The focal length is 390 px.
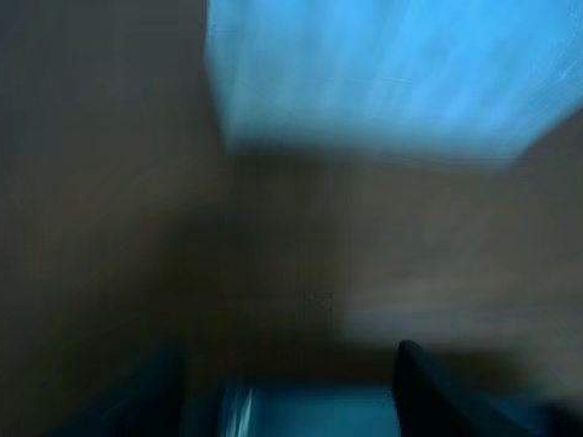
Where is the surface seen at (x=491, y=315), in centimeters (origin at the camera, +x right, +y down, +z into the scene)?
(11.0, 5.3, 21.5)

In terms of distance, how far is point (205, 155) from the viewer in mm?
235

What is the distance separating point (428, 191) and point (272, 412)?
149 mm

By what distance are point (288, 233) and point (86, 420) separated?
0.548ft

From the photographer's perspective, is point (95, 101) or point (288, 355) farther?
point (95, 101)

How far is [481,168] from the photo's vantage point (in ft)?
0.781

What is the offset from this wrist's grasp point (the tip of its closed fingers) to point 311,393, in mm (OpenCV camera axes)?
(11, 54, 103)

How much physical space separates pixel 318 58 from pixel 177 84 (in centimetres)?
9.8

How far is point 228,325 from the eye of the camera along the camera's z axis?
0.209 metres

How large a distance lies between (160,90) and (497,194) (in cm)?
21.5

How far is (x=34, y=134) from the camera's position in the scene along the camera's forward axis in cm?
23.5

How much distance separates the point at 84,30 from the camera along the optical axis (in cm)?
25.4

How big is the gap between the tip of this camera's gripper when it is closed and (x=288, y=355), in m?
0.115

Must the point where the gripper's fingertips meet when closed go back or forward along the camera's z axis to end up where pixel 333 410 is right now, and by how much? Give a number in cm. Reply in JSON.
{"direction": "forward", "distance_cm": 10.0}

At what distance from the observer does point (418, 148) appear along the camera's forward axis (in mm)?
240

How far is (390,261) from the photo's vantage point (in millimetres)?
221

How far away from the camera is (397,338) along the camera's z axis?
0.692 ft

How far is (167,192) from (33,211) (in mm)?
77

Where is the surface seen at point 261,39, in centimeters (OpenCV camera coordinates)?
(-1.4, -8.5, 18.6)

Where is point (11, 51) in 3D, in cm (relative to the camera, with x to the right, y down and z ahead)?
(-18.0, -10.7, 24.9)

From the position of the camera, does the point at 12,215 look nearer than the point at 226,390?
No

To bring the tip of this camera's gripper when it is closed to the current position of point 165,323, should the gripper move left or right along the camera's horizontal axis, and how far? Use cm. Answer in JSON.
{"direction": "left", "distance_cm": 6.6}

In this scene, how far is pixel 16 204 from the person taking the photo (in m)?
0.224

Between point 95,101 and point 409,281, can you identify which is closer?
point 409,281

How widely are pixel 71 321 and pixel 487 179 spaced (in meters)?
0.250
